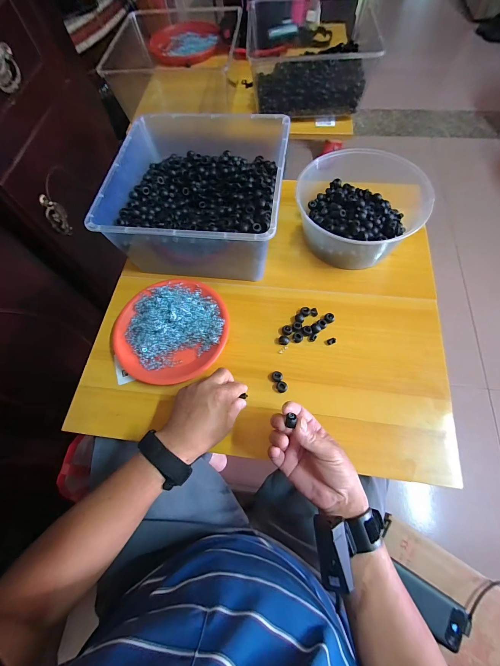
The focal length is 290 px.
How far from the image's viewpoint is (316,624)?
282 mm

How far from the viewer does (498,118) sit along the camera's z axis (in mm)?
1309

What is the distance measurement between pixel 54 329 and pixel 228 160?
548mm

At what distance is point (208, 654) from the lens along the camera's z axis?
21.9 centimetres

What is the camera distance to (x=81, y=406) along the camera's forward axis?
0.472 metres

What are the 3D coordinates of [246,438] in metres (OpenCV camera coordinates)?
(-0.005, 0.161, 0.437)

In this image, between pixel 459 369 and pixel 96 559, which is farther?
pixel 459 369

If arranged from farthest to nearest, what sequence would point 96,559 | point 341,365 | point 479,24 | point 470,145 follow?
point 479,24 > point 470,145 > point 341,365 > point 96,559

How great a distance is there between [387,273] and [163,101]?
0.874 metres

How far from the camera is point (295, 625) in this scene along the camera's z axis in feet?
0.900

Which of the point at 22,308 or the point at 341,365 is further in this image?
the point at 22,308

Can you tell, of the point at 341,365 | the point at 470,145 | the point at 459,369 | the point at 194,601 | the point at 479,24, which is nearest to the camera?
the point at 194,601

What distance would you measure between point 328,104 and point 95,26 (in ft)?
2.632

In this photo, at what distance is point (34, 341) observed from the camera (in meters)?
0.637

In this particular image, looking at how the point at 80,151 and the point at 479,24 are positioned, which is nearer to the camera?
the point at 80,151

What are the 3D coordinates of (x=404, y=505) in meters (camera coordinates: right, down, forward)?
(0.533, 0.596, 0.988)

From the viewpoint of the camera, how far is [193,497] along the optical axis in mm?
487

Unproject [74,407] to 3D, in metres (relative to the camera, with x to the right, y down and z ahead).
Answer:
(-0.292, 0.124, 0.475)

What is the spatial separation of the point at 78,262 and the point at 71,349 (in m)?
0.231

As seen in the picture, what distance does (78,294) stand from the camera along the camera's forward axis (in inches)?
28.08

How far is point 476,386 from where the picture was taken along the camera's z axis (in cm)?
91.3

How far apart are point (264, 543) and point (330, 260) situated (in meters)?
0.472

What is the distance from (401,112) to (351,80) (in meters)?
1.007
